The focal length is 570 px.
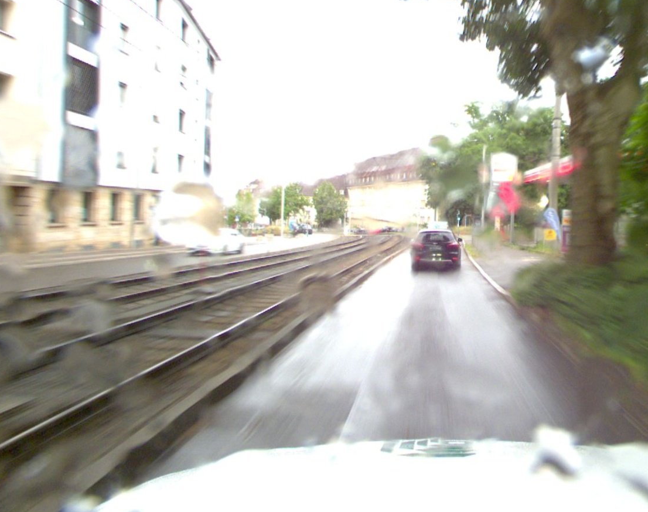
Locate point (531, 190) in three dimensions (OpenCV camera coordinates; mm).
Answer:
(22177, -6888, 57027)

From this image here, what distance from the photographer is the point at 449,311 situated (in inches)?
385

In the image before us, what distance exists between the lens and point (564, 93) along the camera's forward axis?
28.2 feet

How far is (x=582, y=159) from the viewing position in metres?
8.25

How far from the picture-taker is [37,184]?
87.7 feet

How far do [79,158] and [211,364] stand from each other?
83.2ft

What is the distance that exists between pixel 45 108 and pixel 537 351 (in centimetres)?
2572

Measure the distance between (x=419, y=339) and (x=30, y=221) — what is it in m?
23.3

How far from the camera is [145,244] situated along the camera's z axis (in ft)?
119

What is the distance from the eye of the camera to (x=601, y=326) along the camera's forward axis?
5812 millimetres

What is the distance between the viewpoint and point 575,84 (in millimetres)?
8361

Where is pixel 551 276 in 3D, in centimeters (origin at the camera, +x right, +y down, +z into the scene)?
(339, 31, 797)

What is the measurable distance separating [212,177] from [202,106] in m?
7.67

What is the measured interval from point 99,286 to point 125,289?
0.55 meters

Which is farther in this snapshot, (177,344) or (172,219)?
(172,219)

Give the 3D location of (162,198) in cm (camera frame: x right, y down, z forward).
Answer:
(-980, -367, 3836)

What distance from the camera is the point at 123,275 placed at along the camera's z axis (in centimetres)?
1717

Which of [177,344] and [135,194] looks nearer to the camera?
[177,344]

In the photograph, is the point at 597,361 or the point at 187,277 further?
the point at 187,277

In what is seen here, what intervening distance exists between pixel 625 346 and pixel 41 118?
2645cm

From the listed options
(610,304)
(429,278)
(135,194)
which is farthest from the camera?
(135,194)

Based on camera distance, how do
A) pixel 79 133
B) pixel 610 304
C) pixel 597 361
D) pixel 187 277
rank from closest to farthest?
pixel 597 361 < pixel 610 304 < pixel 187 277 < pixel 79 133

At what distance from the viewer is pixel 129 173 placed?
111 ft
